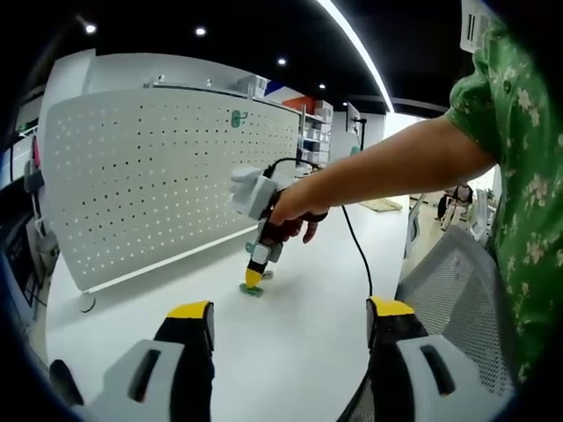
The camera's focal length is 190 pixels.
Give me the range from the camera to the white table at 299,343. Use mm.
219 millimetres
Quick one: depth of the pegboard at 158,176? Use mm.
294 millimetres
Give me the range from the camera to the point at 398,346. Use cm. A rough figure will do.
5 centimetres
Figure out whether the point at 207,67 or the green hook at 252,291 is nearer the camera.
the green hook at 252,291
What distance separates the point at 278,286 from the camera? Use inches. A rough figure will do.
13 inches
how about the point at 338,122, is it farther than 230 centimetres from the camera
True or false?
true
